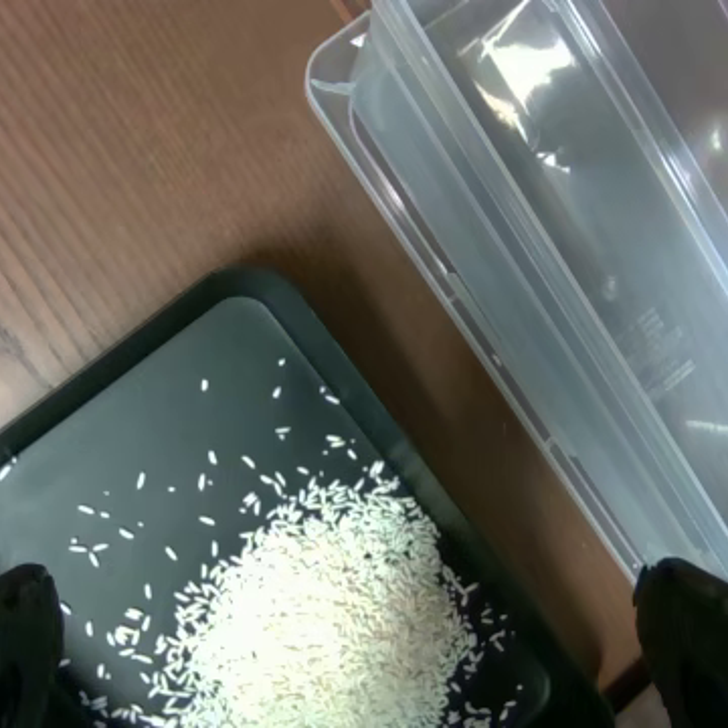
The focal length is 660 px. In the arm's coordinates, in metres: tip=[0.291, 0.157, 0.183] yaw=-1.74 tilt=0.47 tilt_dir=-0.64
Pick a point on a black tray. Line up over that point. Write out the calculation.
Black tray: at (239, 336)
Where the gripper would land: (239, 425)
Offset right in the image ≈ 0.000 m
Offset up in the image ≈ 0.038 m
Image right, in the arm's axes = (cos(yaw), sin(yaw)) = (cos(-1.74), sin(-1.74)) = (-0.168, -0.986)
Image up, in the arm's axes = (-sin(yaw), cos(yaw)) = (0.986, -0.168)
Move = offset right × image right + offset up × image up = 0.000 × (-0.168, -0.986) + 0.038 × (0.986, -0.168) = (0.037, -0.006) m
Target = tip + move = (0.291, 0.157) + (0.037, -0.006) = (0.328, 0.151) m
Length of the move = √(0.037² + (-0.006)²) = 0.037 m
Already lined up (within 0.02 m)? 0.037 ≥ 0.02, so no
